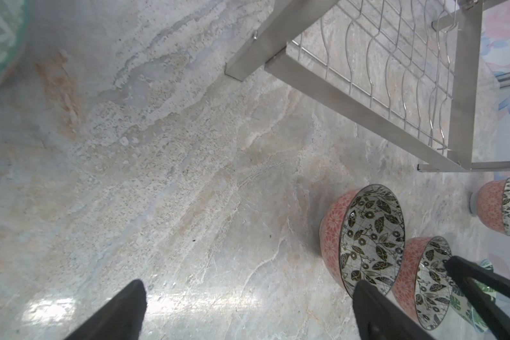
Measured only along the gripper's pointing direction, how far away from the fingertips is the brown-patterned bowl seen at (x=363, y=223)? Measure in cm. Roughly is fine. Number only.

16

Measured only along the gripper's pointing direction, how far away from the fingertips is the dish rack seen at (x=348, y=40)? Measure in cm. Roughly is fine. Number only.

28

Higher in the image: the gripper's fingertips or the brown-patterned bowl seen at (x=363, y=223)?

the brown-patterned bowl seen at (x=363, y=223)

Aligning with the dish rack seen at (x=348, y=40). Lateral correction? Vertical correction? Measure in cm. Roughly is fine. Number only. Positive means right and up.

14, 10

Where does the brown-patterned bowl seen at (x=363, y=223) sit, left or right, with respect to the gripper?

right

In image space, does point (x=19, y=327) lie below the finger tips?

yes

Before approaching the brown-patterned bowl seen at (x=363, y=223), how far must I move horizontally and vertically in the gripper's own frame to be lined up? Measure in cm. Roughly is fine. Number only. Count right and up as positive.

15, -10

